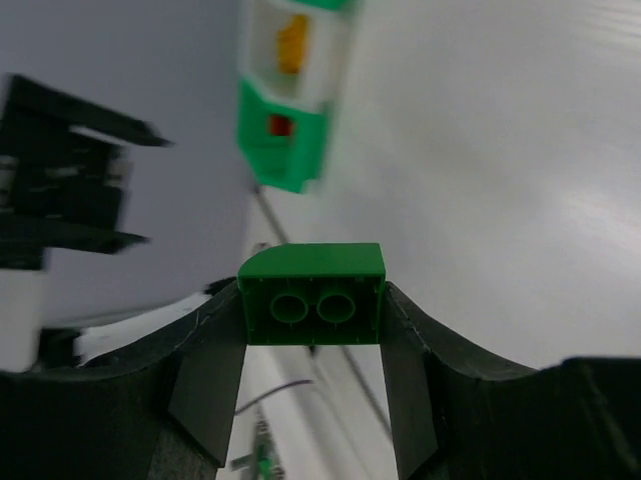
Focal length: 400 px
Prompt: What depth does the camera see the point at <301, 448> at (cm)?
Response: around 78.8 cm

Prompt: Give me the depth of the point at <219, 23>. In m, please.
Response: around 0.646 m

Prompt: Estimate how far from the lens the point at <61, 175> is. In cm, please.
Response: around 32.0 cm

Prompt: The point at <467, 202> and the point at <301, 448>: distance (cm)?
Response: around 66.6 cm

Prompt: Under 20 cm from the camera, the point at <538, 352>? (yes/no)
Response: no

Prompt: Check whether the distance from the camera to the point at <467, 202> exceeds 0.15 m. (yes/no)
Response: yes

